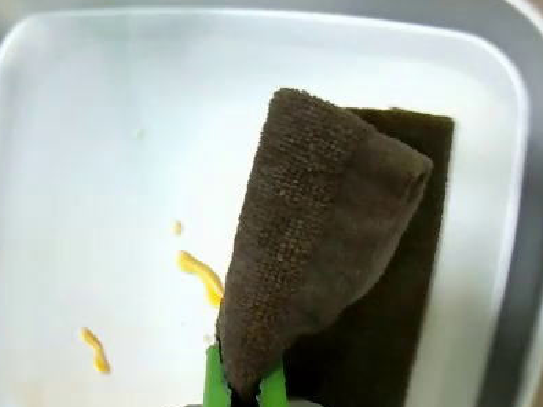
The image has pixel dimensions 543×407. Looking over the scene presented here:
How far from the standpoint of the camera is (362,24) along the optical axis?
201 millimetres

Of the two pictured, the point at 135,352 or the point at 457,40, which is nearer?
the point at 457,40

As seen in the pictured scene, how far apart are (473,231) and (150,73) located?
0.516ft

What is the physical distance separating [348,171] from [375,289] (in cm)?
9.2

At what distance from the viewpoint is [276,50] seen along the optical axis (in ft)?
0.69

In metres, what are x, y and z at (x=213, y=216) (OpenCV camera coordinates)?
(-0.025, 0.006, 0.218)

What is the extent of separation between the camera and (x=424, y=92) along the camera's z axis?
7.76 inches

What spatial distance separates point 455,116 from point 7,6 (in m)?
0.22

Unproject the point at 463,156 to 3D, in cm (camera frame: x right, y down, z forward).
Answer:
(7.8, -1.9, 19.4)

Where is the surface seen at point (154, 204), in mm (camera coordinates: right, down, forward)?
(-53, 0, 224)

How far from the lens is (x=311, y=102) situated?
0.12 metres

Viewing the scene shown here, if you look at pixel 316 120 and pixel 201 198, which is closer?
pixel 316 120

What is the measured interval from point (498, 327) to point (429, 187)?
0.06 m

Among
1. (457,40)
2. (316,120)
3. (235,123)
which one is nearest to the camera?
(316,120)

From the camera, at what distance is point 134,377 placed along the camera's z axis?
0.746 ft

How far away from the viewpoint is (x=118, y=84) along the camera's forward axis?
22.7 cm

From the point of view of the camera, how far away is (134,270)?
227 mm

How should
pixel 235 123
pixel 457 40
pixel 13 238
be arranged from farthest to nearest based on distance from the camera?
pixel 13 238, pixel 235 123, pixel 457 40

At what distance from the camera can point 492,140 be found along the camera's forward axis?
190mm

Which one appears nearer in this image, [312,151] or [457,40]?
[312,151]

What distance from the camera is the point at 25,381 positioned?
0.24 meters
